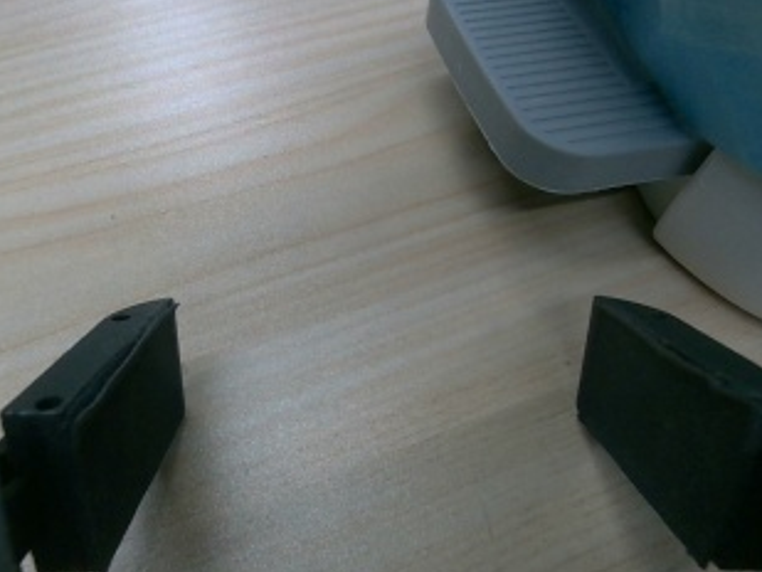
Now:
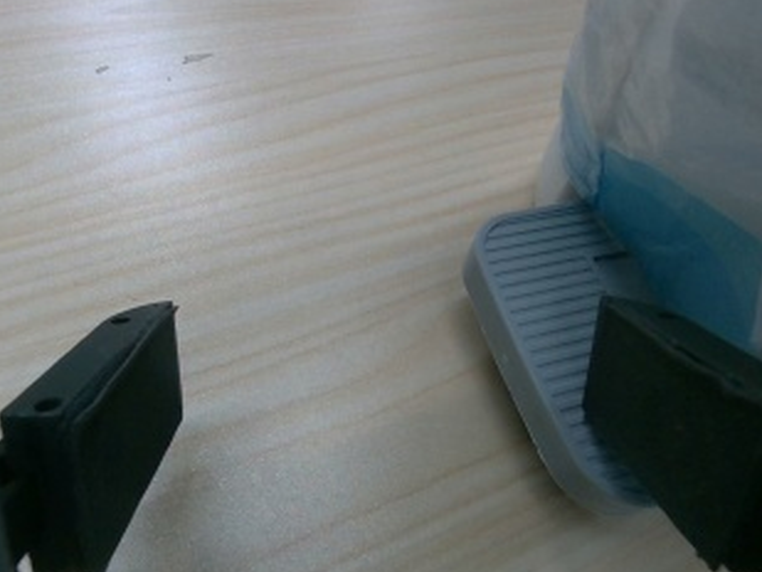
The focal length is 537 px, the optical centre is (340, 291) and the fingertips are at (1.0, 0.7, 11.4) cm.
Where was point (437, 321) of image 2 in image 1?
[409, 95]
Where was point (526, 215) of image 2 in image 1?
out of view
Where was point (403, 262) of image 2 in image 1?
[376, 51]
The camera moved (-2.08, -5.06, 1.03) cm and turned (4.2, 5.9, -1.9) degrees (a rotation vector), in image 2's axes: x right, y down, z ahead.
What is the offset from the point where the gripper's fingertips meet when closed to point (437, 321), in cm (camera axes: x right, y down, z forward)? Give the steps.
Same point in image 1: (409, 95)
Lens distortion: small
With the camera's turn undone = (409, 95) rotated by (-4.2, -5.9, 1.9) degrees = (358, 141)
Disparity in y = 141 - 321 = -180 px
Pixels from centre = 141 - 291 = -150 px
Depth = (focal length * move down - pixels from centre * move ahead) / disparity = (537 * (-5.06) - (-150) * 1.03) / (-180) = (-2717.22 - (-154.5)) / (-180) = -2562.72 / (-180) = 14.2 cm
Right of the camera = (x - centre x) * depth / focal length = (437 - 340) * 14.2 / 537 = 2.6 cm
Down from the camera = (y - centre y) * depth / focal length = (321 - 291) * 14.2 / 537 = 0.8 cm
From the fingertips = (right, down, depth) - fingertips = (2.6, 0.8, 14.2) - (1.0, 0.7, 11.4) = (1.6, 0.1, 2.8) cm
Is that point where the fingertips would close? no
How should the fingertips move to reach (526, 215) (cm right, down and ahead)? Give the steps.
Same point in image 1: out of view, so can't triangulate
Depth by eye: about 12.1 cm
Right of the camera = (x - centre x) * depth / focal length = (526 - 340) * 12.1 / 537 = 4.2 cm
Down from the camera = (y - centre y) * depth / focal length = (215 - 291) * 12.1 / 537 = -1.7 cm
From the fingertips = (right, down, depth) - fingertips = (4.2, -1.7, 12.1) - (1.0, 0.7, 11.4) = (3.2, -2.4, 0.7) cm
Is that point where the fingertips would close? no
